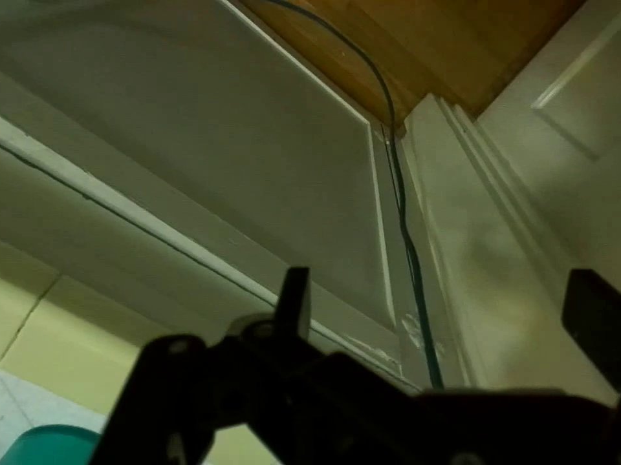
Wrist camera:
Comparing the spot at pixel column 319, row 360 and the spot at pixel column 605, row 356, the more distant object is the spot at pixel column 605, row 356.
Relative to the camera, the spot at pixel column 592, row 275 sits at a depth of 6 inches.
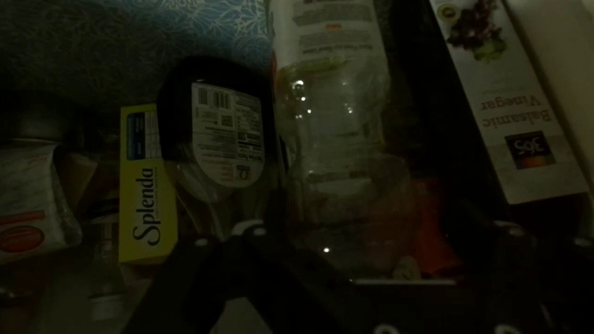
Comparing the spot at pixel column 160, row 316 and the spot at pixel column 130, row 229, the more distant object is the spot at pixel column 130, row 229.
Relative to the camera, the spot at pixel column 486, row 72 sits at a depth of 8 inches.
